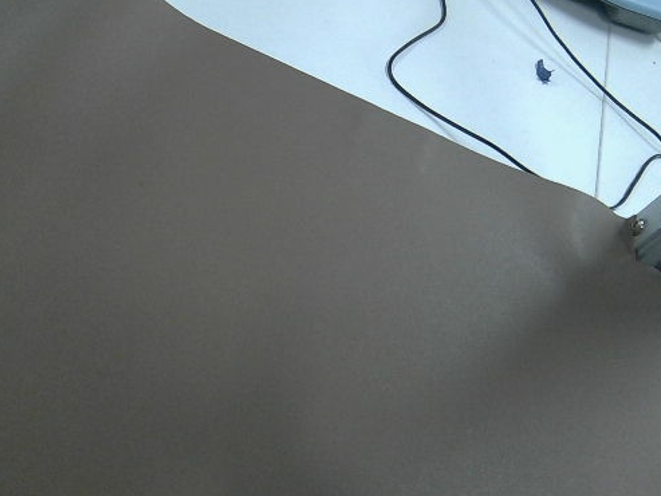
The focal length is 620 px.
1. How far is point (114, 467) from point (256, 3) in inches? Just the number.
17.3
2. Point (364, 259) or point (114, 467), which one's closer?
point (114, 467)
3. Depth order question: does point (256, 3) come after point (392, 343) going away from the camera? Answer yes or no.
Yes
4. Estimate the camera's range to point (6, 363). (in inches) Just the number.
8.8
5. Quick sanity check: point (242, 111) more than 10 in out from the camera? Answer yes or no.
Yes
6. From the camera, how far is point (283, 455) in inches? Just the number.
9.3
